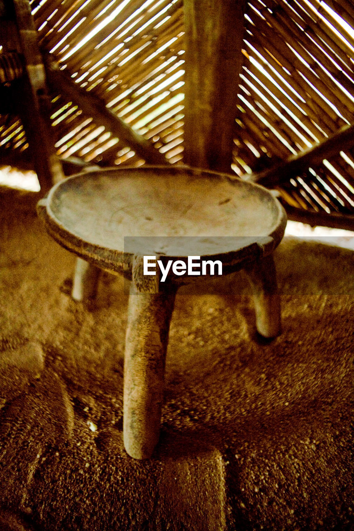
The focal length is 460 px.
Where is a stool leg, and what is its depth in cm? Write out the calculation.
Location: (145, 370)
Edges: (138, 458), (151, 293)
Size in the image = √((151 − 138)² + (458 − 293)²) = 166 px
Real size ≈ 21.0 cm
Depth = focal length × real size / size in the image = 460 × 21.0 / 166 = 58.2 cm
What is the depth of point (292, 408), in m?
0.681
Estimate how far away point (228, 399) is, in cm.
70.9
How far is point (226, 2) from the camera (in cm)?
79.8
